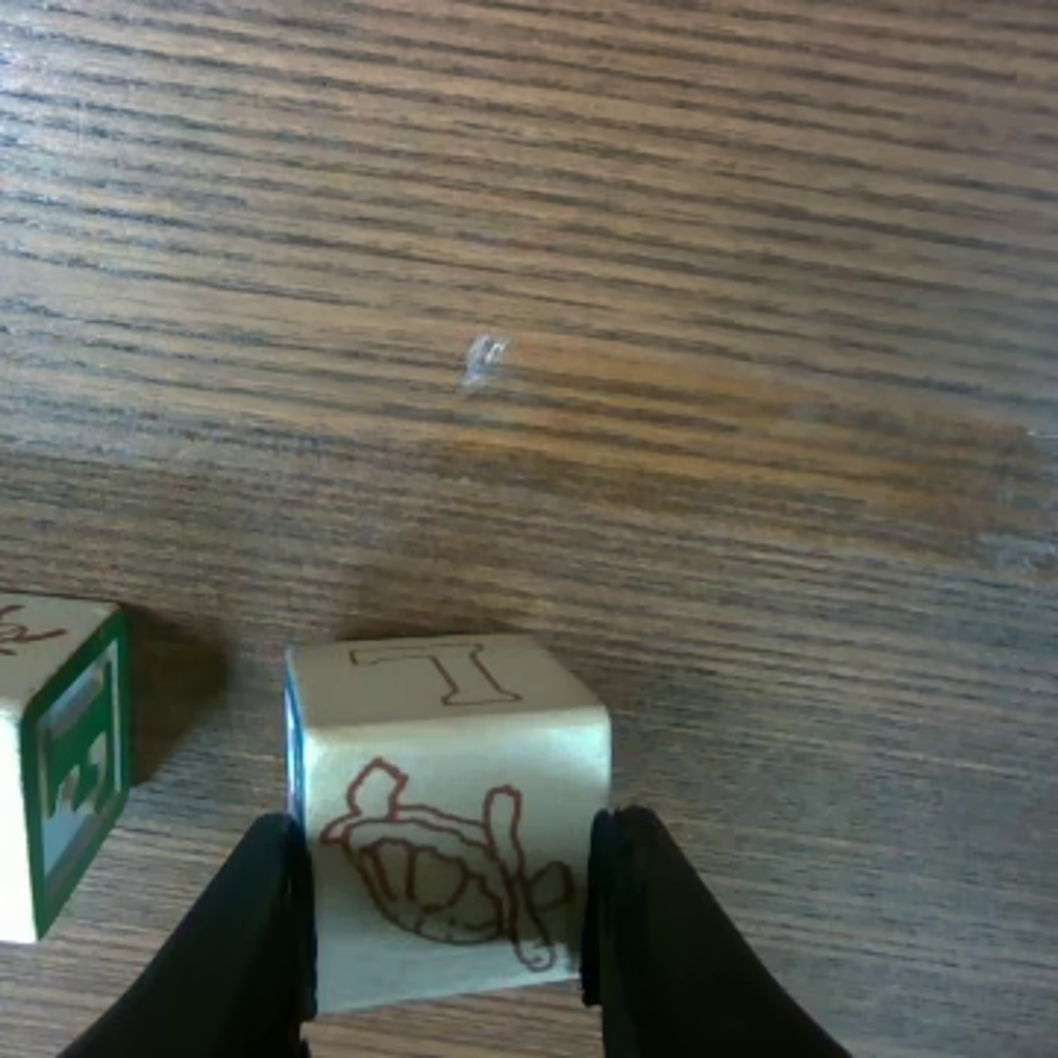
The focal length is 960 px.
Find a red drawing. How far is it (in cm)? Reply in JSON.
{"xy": [456, 891], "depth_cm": 9.5}
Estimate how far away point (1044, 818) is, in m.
0.125
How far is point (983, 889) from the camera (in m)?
0.129
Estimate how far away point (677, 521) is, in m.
0.115
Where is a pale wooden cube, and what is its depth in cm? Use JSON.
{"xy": [448, 733], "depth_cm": 9.2}
